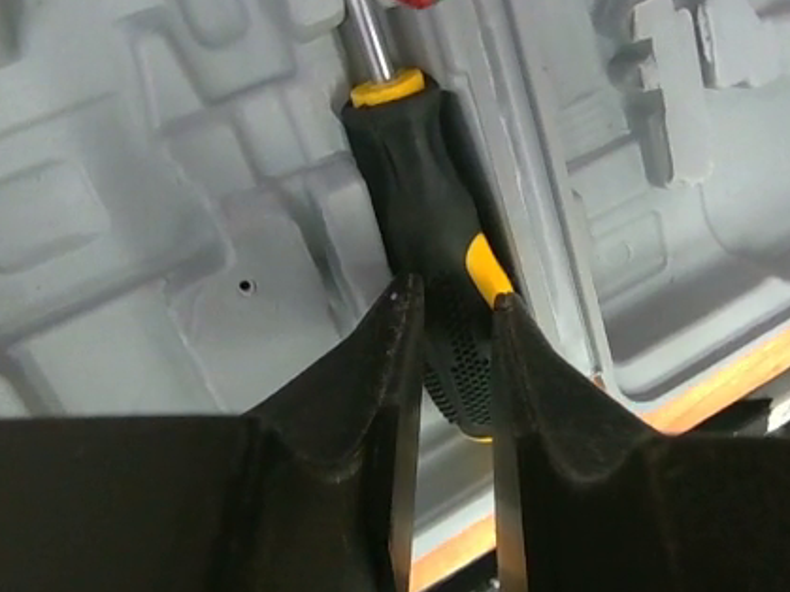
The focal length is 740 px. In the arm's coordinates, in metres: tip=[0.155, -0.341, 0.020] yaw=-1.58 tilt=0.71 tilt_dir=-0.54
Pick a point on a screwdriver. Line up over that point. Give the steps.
Screwdriver: pixel (428, 215)
Where the gripper would land: (454, 303)
Error right in the image ≈ -0.007 m
Error up in the image ≈ 0.021 m
Image right, in the arm's axes = (cos(yaw), sin(yaw)) = (cos(-1.58), sin(-1.58)) = (-0.009, -1.000)
Image up, in the arm's axes = (-sin(yaw), cos(yaw)) = (1.000, -0.009)
Move = error right * image right + error up * image up = -0.007 * (-0.009, -1.000) + 0.021 * (1.000, -0.009) = (0.021, 0.007) m
Target = tip + move = (0.155, -0.341) + (0.021, 0.007) = (0.176, -0.334) m
Length of the move = sqrt(0.021^2 + 0.007^2) = 0.022 m
Lined up before the move (within 0.02 m)? 0.022 >= 0.02, so no
